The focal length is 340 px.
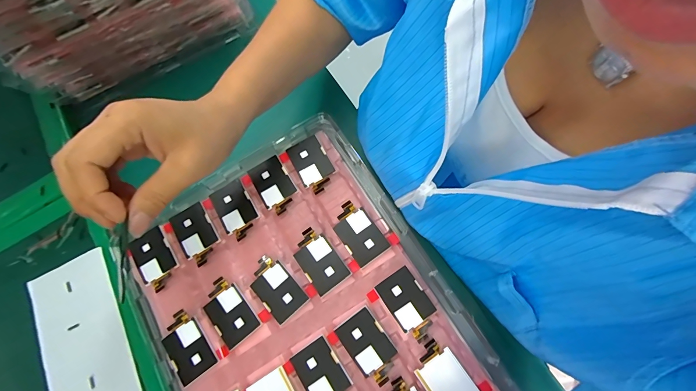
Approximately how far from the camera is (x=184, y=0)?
14.39 inches

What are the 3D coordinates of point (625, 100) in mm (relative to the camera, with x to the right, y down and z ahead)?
(147, -50, 180)

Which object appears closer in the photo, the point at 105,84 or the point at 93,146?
the point at 93,146

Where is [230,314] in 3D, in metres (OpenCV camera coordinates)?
(-0.105, 0.106, 0.303)

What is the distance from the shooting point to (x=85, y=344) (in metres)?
0.321

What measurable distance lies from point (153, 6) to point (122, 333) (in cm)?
33.0

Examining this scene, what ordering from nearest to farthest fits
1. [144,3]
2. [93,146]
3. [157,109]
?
[93,146] → [157,109] → [144,3]

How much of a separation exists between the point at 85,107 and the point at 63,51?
8.2cm

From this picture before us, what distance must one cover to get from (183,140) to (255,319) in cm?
16.6

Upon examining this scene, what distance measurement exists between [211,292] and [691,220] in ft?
1.059

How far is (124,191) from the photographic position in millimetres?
246

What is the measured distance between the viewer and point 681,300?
152mm

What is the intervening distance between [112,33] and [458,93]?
0.372m

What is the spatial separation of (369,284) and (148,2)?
0.361 m

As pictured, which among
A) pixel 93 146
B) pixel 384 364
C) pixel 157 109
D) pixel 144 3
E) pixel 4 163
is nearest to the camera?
pixel 93 146

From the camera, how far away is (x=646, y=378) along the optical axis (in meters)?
0.143

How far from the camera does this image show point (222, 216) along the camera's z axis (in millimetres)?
334

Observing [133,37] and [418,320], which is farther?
[133,37]

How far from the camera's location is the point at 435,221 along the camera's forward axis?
27.9cm

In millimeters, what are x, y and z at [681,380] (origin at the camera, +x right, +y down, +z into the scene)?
(131, 72, 134)

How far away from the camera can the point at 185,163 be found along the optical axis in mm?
230

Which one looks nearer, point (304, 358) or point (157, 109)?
point (157, 109)

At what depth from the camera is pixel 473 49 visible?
16.1cm
